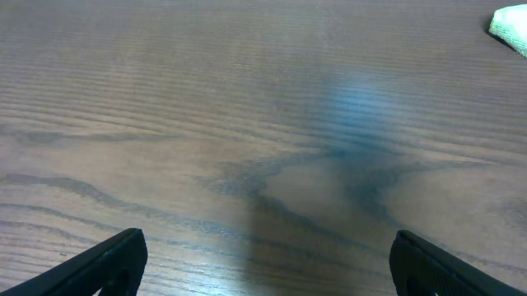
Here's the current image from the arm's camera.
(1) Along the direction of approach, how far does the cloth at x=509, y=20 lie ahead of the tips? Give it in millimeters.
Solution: About 195 mm, forward only.
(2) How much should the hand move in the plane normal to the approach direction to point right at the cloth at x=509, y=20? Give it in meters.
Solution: It's 0.219 m to the right and 0.070 m up in the gripper's frame.
